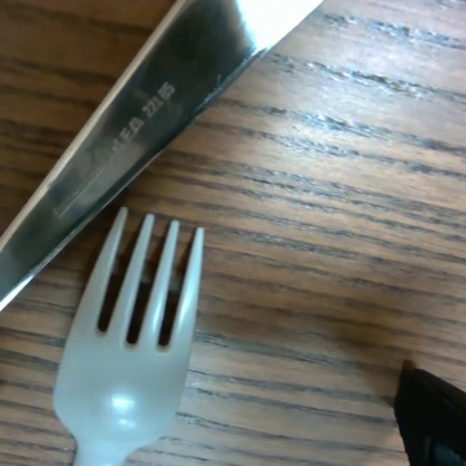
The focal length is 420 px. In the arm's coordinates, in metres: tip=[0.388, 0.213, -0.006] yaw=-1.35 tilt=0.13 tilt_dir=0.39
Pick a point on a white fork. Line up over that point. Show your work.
White fork: at (121, 379)
Spot straight below the gripper: (191, 382)
Offset right in the image ≈ -0.014 m
Offset up in the image ≈ 0.005 m
Image right, in the arm's axes = (cos(yaw), sin(yaw)) = (cos(-1.35), sin(-1.35)) = (0.219, -0.976)
Image up, in the arm's axes = (-sin(yaw), cos(yaw)) = (0.976, 0.219)
Move = offset right * image right + offset up * image up = -0.014 * (0.219, -0.976) + 0.005 * (0.976, 0.219) = (0.002, 0.015) m
New position = tip + move = (0.388, 0.213) + (0.002, 0.015) = (0.390, 0.228) m
Length of the move = sqrt(0.002^2 + 0.015^2) = 0.015 m
Lined up to begin with (within 0.02 m)? 0.015 < 0.02, so yes
